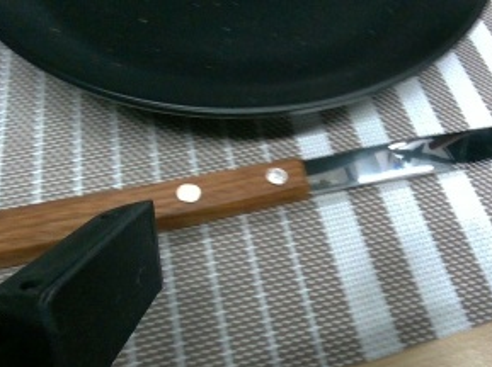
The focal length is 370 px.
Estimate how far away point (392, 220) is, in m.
0.12
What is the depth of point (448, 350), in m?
0.11
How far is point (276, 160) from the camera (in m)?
0.13
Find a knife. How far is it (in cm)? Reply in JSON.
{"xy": [254, 180], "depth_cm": 11.6}
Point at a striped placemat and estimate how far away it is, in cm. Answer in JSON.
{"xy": [349, 281], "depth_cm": 11.5}
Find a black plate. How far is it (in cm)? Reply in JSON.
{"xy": [232, 51], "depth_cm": 14.1}
